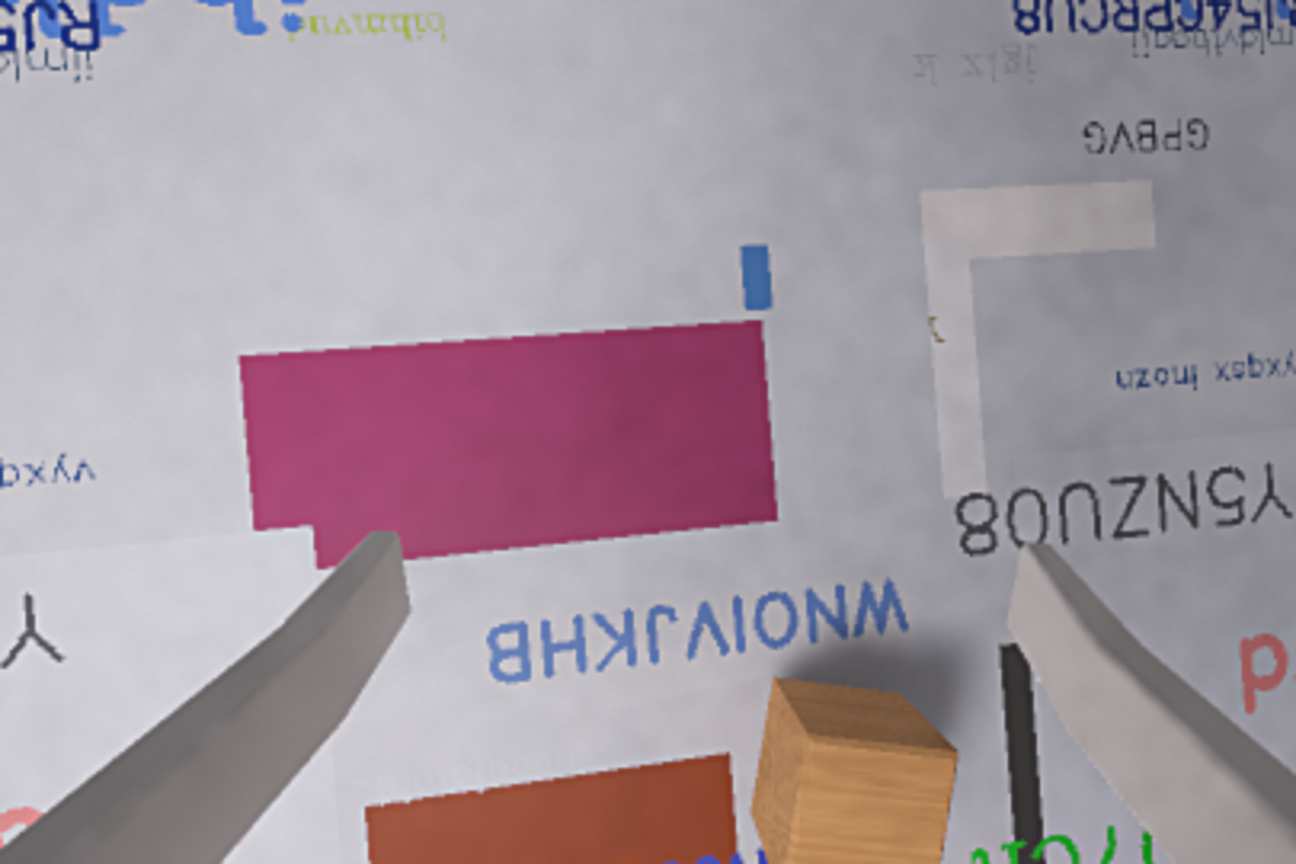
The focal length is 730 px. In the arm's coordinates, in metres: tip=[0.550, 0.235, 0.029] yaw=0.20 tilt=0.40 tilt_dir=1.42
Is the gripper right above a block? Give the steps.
Block: pixel (852, 795)
Spot straight below the gripper: (666, 507)
Offset right in the image: about 0.036 m
Offset up in the image: about -0.053 m
Image right, in the arm's axes = (cos(yaw), sin(yaw)) = (cos(0.20), sin(0.20)) = (0.980, 0.199)
Image up, in the arm's axes = (-sin(yaw), cos(yaw)) = (-0.199, 0.980)
Move = offset right * image right + offset up * image up = 0.036 * (0.980, 0.199) + (-0.053) * (-0.199, 0.980) = (0.046, -0.045) m
Target = tip + move = (0.550, 0.235) + (0.046, -0.045) = (0.596, 0.190) m
Length of the move = sqrt(0.046^2 + (-0.045)^2) = 0.064 m
Lined up (within 0.02 m)? 0.064 >= 0.02, so no
